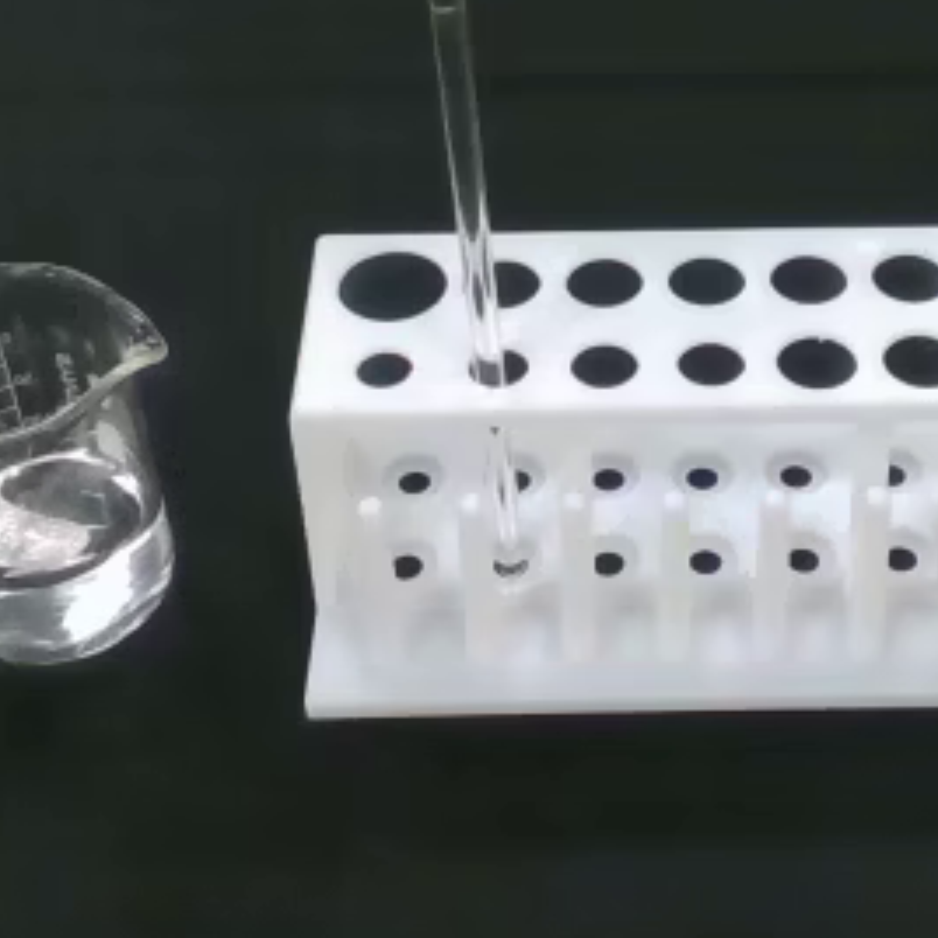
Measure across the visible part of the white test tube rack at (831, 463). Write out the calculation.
Physical size: about 13.2 cm
Edge pixels: (721, 234), (728, 710)
Apparent size = sqrt((728 - 721)^2 + (710 - 234)^2) = 476 px
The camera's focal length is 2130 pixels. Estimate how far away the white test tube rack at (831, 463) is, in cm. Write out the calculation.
Distance from the camera = focal length * physical size / apparent size = 2130 * 13.2 / 476 = 59.1 cm
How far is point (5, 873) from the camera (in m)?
0.555
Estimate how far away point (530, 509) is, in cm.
57.9
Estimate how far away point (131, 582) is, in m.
0.603
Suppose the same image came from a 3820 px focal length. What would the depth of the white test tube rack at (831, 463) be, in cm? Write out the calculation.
Distance from the camera = focal length * physical size / apparent size = 3820 * 13.2 / 476 = 105.9 cm
